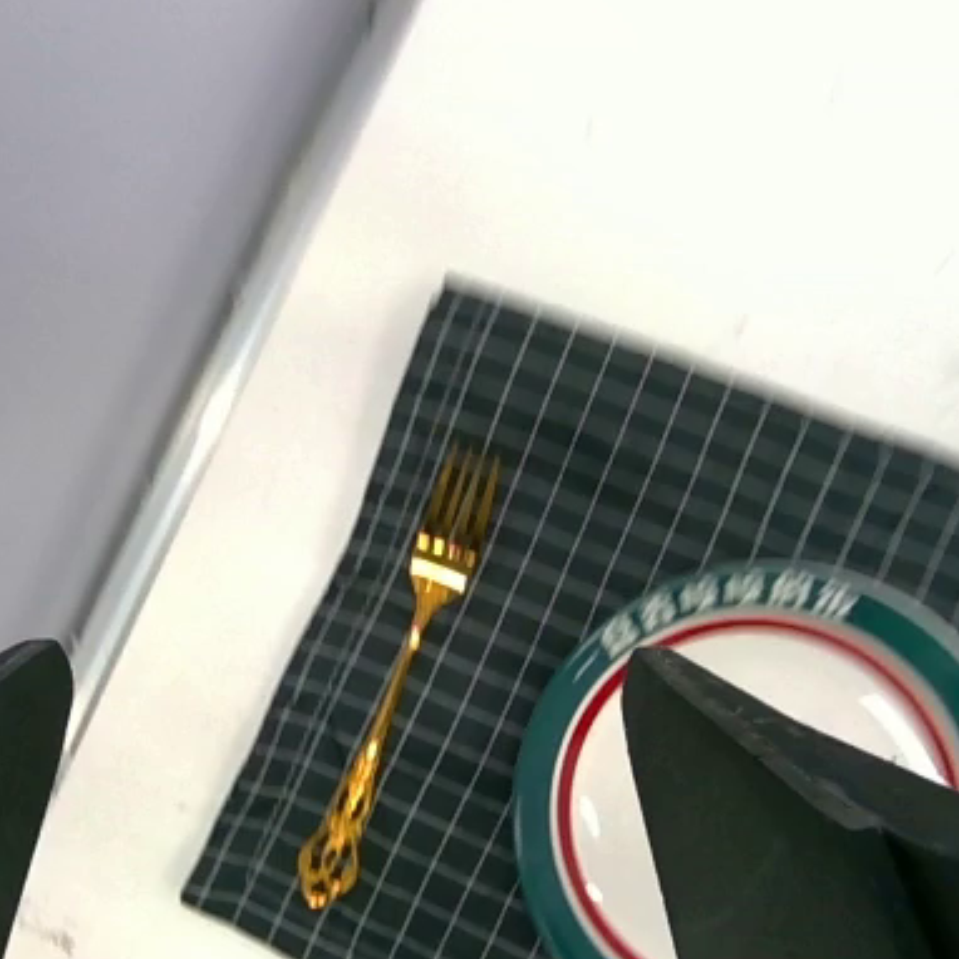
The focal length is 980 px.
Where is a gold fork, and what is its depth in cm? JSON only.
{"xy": [450, 535], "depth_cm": 41.5}
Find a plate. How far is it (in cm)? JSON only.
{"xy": [847, 653], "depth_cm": 38.7}
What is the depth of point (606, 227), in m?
0.428
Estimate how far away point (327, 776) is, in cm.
41.5
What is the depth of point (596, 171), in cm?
43.1
